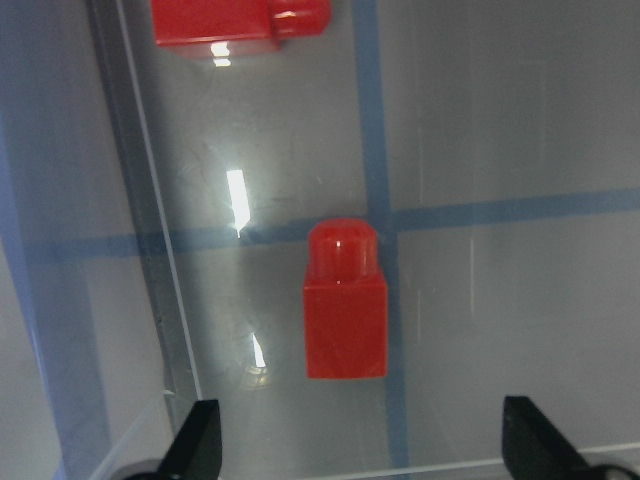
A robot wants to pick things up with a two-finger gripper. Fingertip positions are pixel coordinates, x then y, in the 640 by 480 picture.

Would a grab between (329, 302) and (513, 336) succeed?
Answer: No

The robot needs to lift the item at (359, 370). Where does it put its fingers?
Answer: [[280, 282], [404, 279]]

